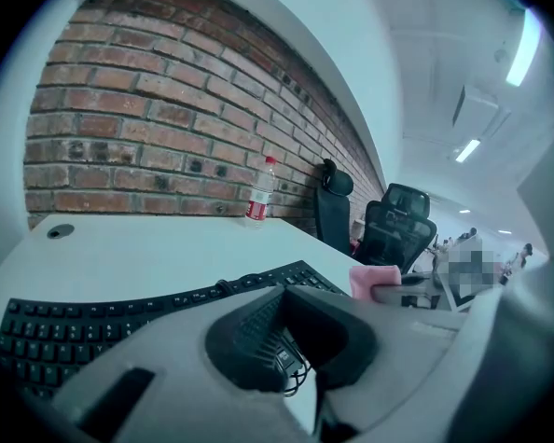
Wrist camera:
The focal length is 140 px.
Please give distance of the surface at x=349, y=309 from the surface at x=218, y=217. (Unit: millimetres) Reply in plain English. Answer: The surface at x=349, y=309 and the surface at x=218, y=217 are 458 millimetres apart.
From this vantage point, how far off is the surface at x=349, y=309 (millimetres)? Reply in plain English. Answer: Along the camera's viewing axis, the surface at x=349, y=309 is 60 millimetres out.
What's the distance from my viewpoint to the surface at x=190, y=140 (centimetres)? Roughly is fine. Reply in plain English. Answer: Looking through the camera, the surface at x=190, y=140 is about 31 centimetres away.
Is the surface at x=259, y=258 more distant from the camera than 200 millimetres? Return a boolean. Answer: true
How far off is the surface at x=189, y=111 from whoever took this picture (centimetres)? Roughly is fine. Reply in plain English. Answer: The distance from the camera to the surface at x=189, y=111 is 28 centimetres.
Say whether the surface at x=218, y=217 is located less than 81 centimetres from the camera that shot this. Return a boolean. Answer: true
